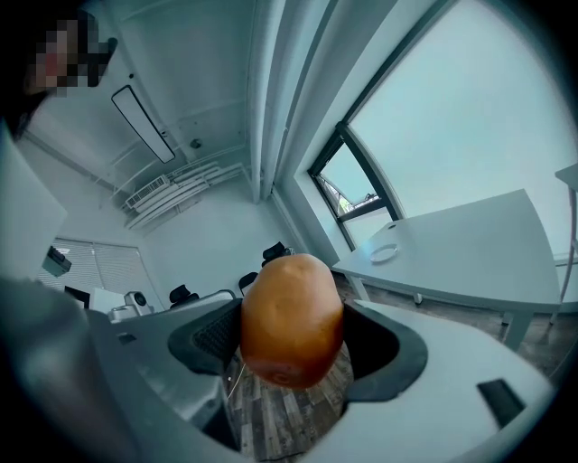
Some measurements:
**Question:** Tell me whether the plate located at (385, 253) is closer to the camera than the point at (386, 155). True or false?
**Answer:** true

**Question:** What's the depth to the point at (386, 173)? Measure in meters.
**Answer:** 1.08 meters

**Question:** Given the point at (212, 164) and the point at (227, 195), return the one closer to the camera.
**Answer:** the point at (212, 164)

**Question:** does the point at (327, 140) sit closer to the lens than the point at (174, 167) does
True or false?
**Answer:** true

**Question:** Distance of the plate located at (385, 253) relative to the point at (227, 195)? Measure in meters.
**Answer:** 2.99 meters

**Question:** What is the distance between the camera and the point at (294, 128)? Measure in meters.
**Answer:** 1.31 meters

